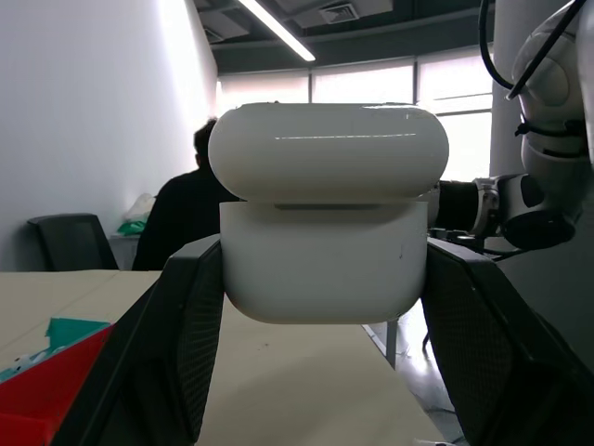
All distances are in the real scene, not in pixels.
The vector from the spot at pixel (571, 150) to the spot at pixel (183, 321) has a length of 14.0 in.
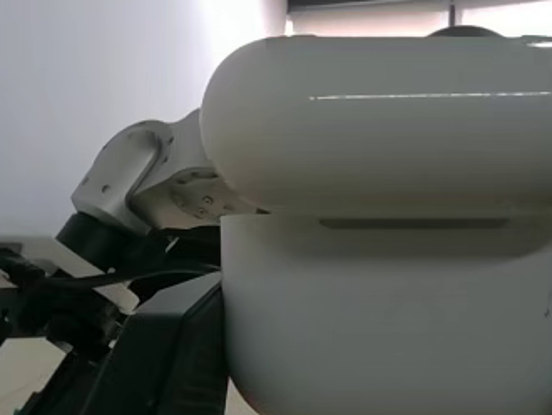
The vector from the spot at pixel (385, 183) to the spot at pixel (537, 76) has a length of 0.8 in.
